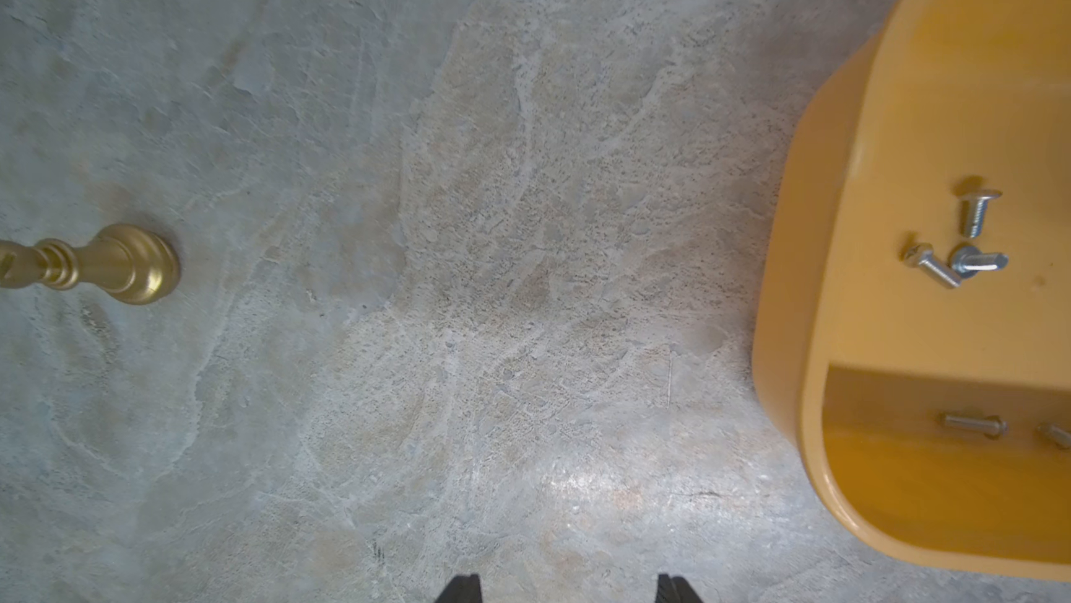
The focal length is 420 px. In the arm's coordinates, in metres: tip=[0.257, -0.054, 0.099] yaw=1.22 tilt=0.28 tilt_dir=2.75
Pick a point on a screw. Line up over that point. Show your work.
Screw: at (919, 257)
Going straight down, the gripper lands at: (569, 436)
Gap right in the image ≈ 0.134 m
Gap up in the image ≈ 0.071 m
Image right, in the arm's axes = (cos(yaw), sin(yaw)) = (cos(1.22), sin(1.22)) = (0.344, 0.939)
Image up, in the arm's axes = (-sin(yaw), cos(yaw)) = (-0.939, 0.344)
Move = gap right × image right + gap up × image up = 0.134 × (0.344, 0.939) + 0.071 × (-0.939, 0.344) = (-0.021, 0.150) m
Target = tip + move = (0.257, -0.054) + (-0.021, 0.150) = (0.236, 0.096) m
Length of the move = √((-0.021)² + 0.150²) = 0.151 m
Already lined up (within 0.02 m)? 0.151 ≥ 0.02, so no
